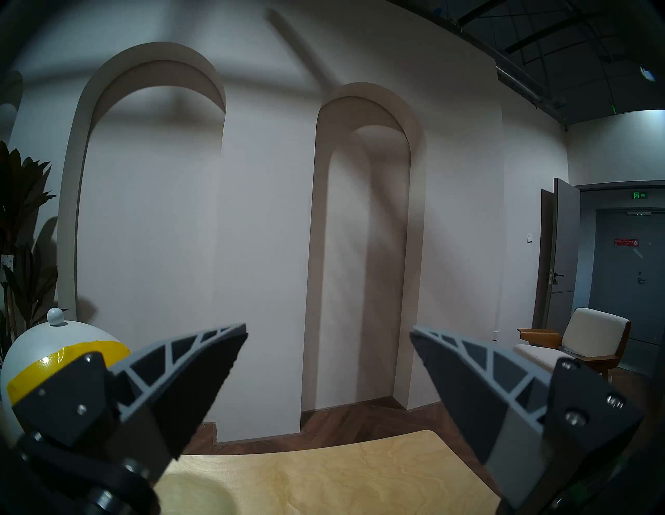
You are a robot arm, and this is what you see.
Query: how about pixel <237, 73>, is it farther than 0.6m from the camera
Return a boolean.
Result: True
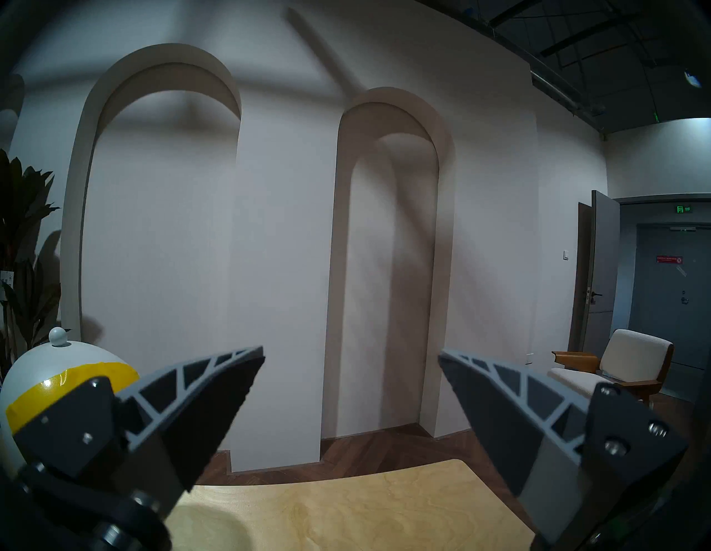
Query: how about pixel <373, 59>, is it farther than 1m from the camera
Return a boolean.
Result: True
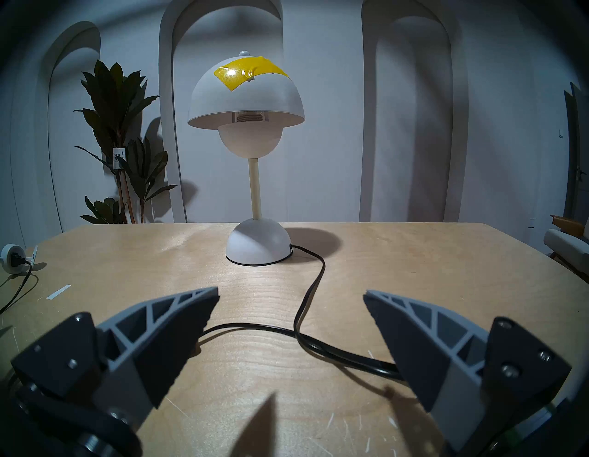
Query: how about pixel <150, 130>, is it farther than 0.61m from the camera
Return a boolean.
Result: True
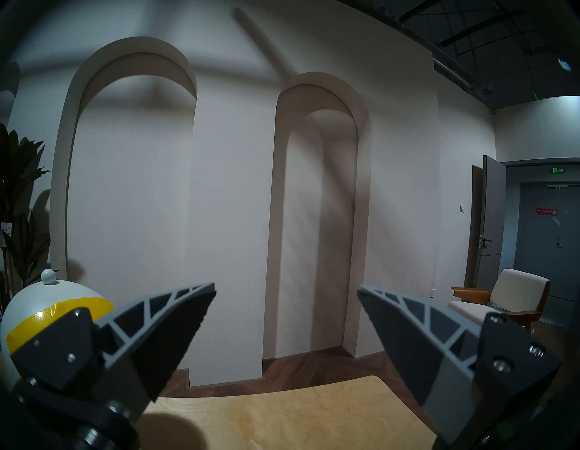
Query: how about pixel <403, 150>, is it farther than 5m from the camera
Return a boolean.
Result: False
